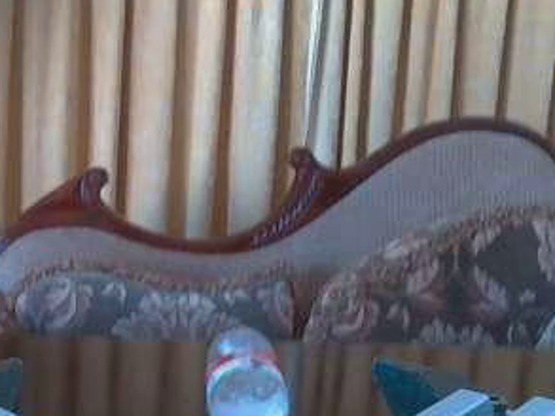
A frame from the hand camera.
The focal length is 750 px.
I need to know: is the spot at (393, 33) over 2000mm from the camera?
Yep.
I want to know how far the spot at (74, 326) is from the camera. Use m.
Estimated at 1.65m.
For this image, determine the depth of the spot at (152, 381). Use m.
The spot at (152, 381) sits about 0.73m away.
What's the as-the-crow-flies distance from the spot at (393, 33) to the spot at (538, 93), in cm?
Roughly 58cm in a straight line.
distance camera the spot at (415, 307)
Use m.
That's 1.87m.
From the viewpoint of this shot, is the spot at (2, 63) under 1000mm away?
Nope.
